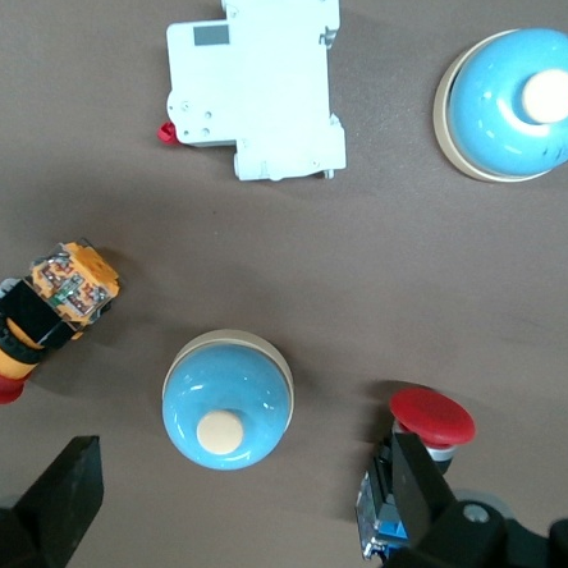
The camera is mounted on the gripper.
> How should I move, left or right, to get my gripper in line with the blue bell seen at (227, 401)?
Left.
